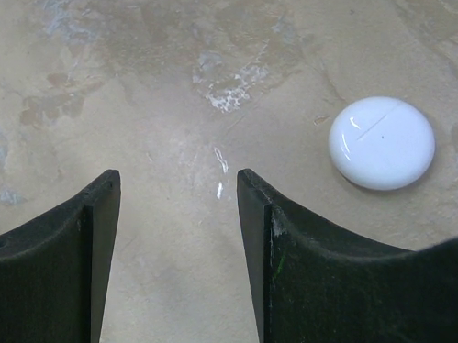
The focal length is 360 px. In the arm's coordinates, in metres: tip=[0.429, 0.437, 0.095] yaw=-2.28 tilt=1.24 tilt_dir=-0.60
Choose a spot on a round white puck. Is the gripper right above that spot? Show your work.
Round white puck: at (380, 139)
Going straight down, the gripper lands at: (218, 202)
Error right in the picture: about 0.089 m
Error up in the picture: about 0.024 m
Picture right, in the arm's axes = (cos(yaw), sin(yaw)) = (cos(-2.28), sin(-2.28)) = (-0.651, -0.759)
Picture up, in the arm's axes = (-sin(yaw), cos(yaw)) = (0.759, -0.651)
Move = error right * picture right + error up * picture up = 0.089 * (-0.651, -0.759) + 0.024 * (0.759, -0.651) = (-0.040, -0.083) m
Goal = tip + move = (0.429, 0.437) + (-0.040, -0.083) = (0.389, 0.354) m
Distance to move = sqrt((-0.040)^2 + (-0.083)^2) = 0.092 m
Lined up (within 0.02 m)? 0.092 >= 0.02, so no
